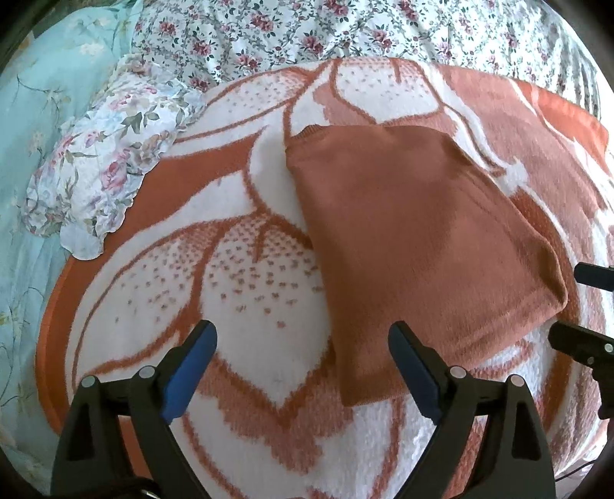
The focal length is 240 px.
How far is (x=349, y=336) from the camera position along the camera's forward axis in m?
0.158

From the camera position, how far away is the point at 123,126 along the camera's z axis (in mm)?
316

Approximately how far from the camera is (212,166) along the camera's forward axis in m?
0.343

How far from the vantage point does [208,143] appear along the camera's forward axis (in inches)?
14.69

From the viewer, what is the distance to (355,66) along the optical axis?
1.147 ft

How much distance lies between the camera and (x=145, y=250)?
285mm

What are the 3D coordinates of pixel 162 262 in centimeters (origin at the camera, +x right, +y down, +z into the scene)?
(-18.1, 0.7, 26.9)

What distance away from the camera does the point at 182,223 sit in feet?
0.966

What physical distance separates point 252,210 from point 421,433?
298 mm

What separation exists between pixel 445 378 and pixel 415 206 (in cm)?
16.6

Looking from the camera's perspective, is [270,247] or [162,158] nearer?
[270,247]

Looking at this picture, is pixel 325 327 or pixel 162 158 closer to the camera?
pixel 325 327

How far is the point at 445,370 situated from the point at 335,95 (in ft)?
1.475

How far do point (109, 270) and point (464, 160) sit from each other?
0.526 metres

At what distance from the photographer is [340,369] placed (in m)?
0.154

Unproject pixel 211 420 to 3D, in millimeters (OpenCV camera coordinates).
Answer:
(-83, 149, 167)

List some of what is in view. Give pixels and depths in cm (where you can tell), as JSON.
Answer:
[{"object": "rust-orange knitted garment", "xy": [418, 238], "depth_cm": 17.7}, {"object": "orange-and-white flower-patterned blanket", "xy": [238, 276], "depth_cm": 24.1}, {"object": "turquoise sheet", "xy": [30, 114]}, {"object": "floral sheet", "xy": [345, 34]}, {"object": "floral pillow", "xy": [103, 161]}]

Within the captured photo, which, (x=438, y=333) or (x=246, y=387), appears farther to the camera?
(x=246, y=387)
